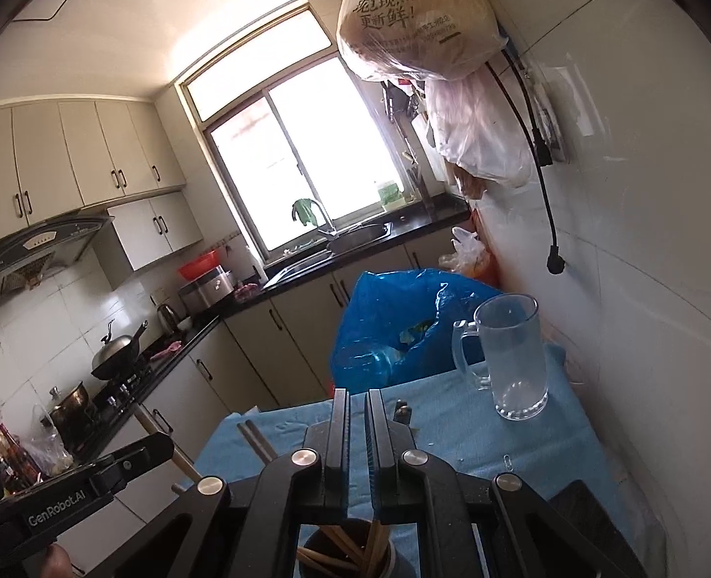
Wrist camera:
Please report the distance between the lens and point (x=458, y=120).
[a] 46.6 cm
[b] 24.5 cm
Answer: a
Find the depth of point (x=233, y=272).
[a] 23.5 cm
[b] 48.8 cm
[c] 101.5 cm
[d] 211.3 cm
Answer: d
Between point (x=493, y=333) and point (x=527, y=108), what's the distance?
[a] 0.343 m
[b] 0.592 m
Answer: a
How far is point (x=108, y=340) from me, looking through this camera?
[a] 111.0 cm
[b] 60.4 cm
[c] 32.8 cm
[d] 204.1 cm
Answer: a
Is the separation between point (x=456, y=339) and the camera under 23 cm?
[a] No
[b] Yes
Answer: a
